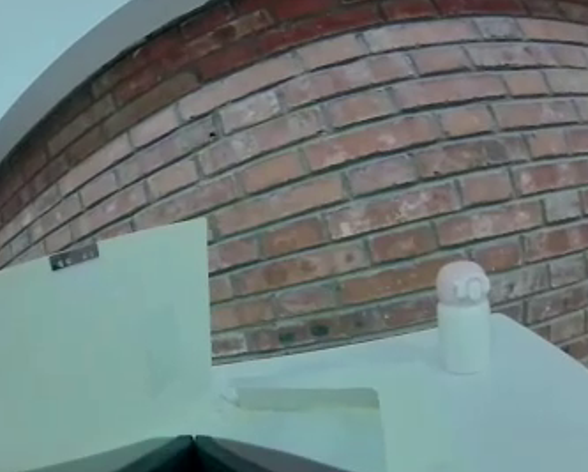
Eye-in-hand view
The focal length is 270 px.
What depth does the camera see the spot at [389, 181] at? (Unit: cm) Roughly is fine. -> about 48 cm
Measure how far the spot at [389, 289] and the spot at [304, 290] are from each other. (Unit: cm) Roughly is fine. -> about 15 cm
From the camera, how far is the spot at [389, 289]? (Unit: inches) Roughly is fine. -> about 19 in
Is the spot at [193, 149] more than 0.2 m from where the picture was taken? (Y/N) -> Y
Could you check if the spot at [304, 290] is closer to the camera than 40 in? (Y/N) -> Y
